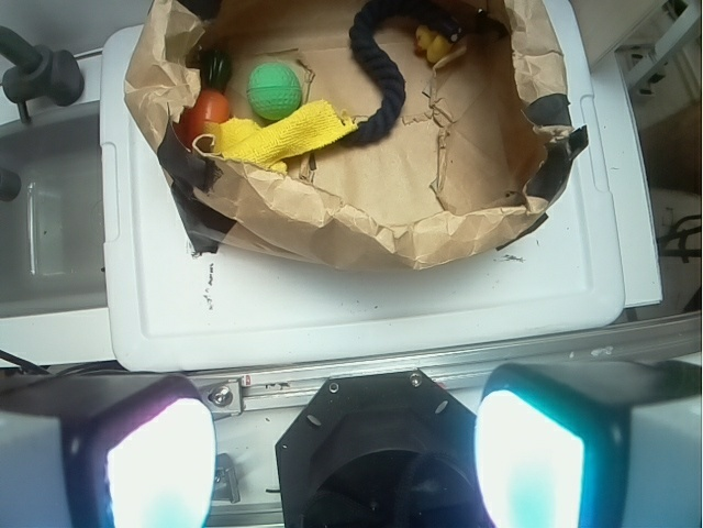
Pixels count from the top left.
> What's the range from the camera to the spot at (430, 121)?
0.278 meters
> Compute the depth of the spot at (324, 73) in camera coordinates.
0.279 meters
> What's the camera depth reading for the spot at (401, 25)?
0.283 meters
> What depth would a depth sensor at the camera report for the spot at (310, 131)?
0.254 meters
> Tell me how far into the scene the spot at (341, 158) sits, measured from the camera.
0.276 meters
> Please determine how far apart the spot at (330, 57) and the spot at (325, 130) are.
0.072 meters
